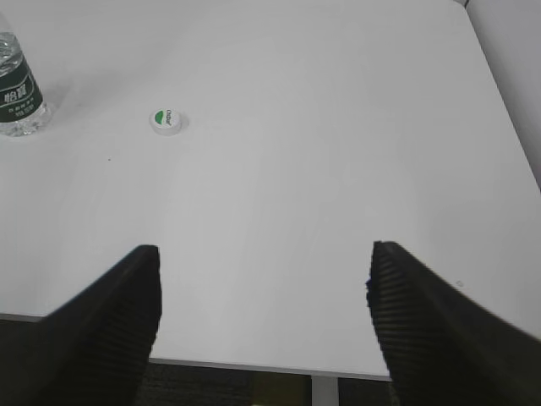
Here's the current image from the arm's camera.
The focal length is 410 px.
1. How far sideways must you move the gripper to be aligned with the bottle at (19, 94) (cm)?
Left by 23.4 cm
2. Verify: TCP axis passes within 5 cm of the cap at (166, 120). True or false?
False
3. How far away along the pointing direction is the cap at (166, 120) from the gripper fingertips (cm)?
35.5 cm
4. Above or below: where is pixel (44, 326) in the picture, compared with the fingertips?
Below
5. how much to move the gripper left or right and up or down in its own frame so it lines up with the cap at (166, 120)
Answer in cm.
Left by 10.6 cm, down by 5.0 cm
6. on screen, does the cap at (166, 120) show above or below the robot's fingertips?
Above
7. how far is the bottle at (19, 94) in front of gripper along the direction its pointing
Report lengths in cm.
31.0 cm
